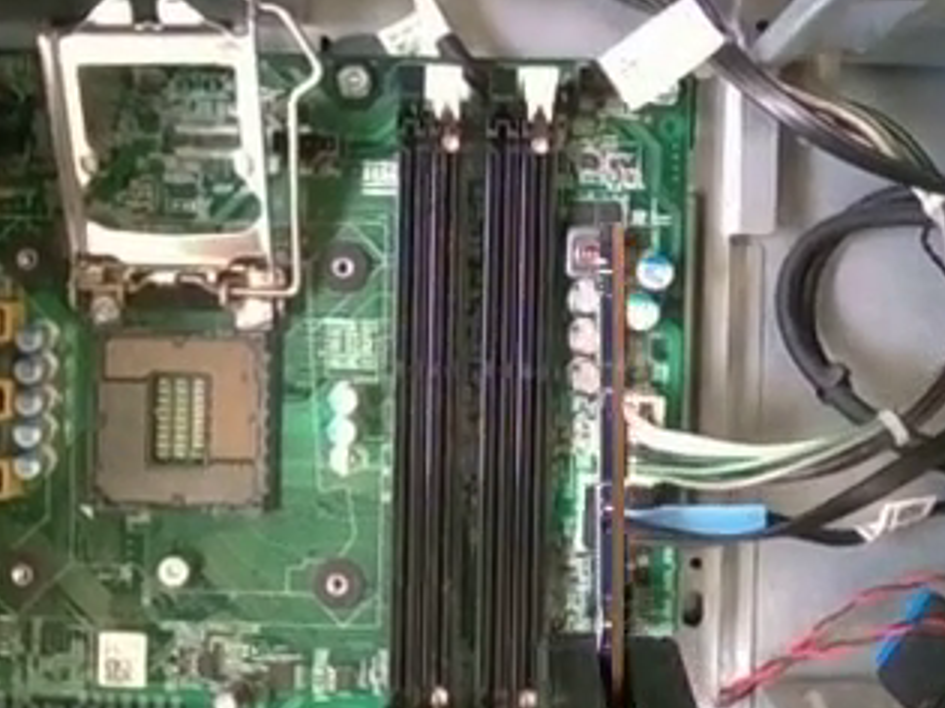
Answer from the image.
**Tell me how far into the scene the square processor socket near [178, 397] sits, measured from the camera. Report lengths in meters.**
0.279

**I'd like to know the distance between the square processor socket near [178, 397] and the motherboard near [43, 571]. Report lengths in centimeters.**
5.3

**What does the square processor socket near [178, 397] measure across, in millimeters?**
40

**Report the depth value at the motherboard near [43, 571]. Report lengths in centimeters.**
28.1

